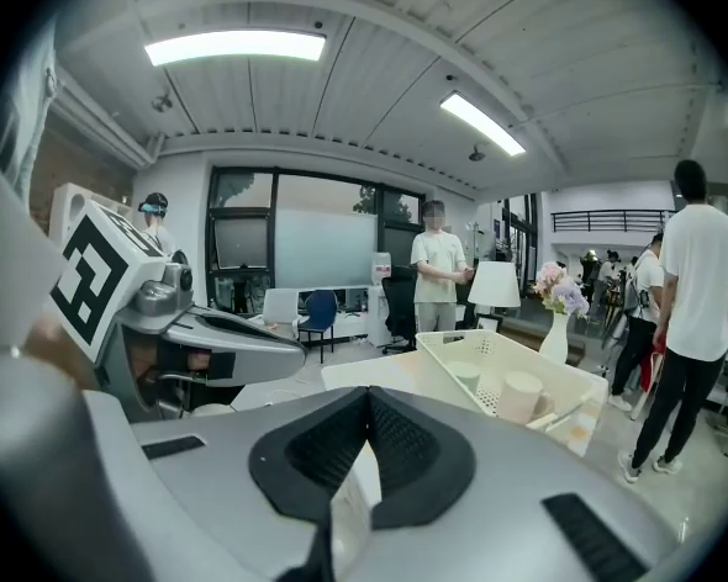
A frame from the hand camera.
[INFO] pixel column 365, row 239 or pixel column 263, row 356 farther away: pixel column 365, row 239
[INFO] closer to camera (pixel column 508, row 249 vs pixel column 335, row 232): pixel column 335, row 232
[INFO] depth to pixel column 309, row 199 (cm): 263
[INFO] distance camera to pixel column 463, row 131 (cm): 174
